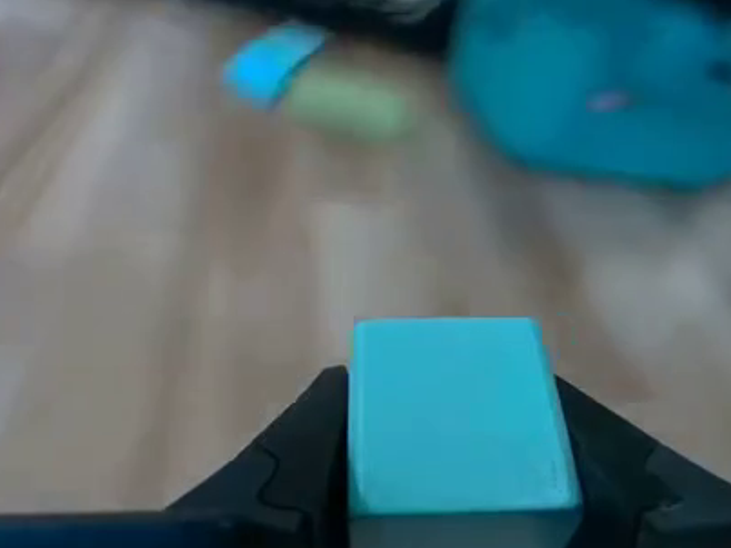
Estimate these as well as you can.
Prompt: the depth at the teal block seen at (450, 429)?
a. 0.035 meters
b. 0.076 meters
Response: b

Prompt: Not the pixel distance, the real one: how far is the teal block seen at (450, 429) from the spot at pixel (398, 287)?
a. 0.154 meters
b. 0.088 meters
Response: a

Prompt: Which object, the spot at pixel (579, 518) or the spot at pixel (615, 158), has more distance to the camera?
a. the spot at pixel (615, 158)
b. the spot at pixel (579, 518)
Response: a

Prompt: Looking at this photo, what's the depth of the spot at pixel (2, 307)?
a. 0.115 meters
b. 0.077 meters
c. 0.173 meters
Response: c

